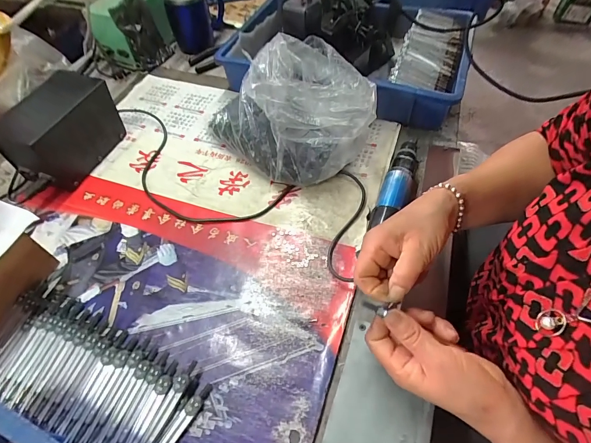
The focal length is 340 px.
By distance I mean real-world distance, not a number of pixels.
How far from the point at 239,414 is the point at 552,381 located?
0.909 ft

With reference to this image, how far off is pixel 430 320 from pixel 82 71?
0.79 meters

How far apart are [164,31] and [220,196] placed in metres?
0.43

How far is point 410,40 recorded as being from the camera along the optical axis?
0.60m

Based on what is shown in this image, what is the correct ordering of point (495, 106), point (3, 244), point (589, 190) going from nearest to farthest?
1. point (589, 190)
2. point (3, 244)
3. point (495, 106)

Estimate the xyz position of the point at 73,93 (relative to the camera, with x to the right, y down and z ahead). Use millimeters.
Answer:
(-336, -193, 513)

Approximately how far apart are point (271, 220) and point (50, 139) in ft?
1.05

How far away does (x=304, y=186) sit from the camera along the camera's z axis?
51.2 centimetres

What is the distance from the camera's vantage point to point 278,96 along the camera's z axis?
17.80 inches

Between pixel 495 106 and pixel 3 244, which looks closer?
pixel 3 244

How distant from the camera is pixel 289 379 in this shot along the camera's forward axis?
14.37 inches

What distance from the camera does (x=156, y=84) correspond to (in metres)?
0.68

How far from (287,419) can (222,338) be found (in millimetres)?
113

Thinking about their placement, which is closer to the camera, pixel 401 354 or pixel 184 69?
pixel 401 354

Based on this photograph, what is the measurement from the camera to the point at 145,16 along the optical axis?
65.7 cm

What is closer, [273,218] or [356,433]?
[356,433]

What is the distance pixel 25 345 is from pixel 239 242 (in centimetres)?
26.9

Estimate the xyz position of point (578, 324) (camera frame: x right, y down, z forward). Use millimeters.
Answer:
(206, 75, 250)

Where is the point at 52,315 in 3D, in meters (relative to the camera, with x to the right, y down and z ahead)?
(-0.289, 0.112, 0.403)

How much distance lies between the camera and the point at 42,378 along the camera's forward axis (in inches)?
14.47

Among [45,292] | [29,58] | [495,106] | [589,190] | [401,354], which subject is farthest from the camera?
[495,106]

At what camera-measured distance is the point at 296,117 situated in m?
0.47

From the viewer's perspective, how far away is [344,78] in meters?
0.52
